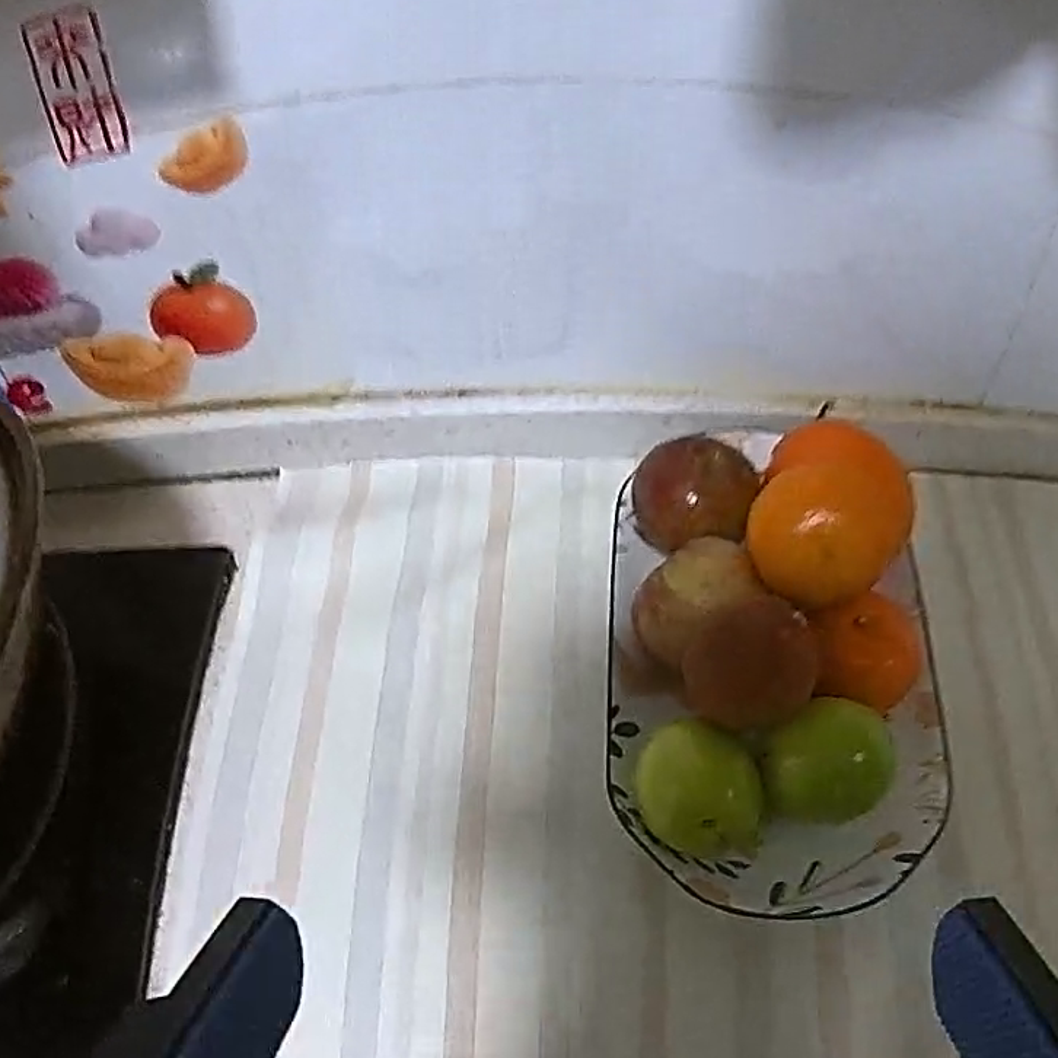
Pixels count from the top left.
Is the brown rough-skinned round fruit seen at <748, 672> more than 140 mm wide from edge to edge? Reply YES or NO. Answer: NO
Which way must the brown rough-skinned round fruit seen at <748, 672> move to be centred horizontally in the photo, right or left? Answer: left
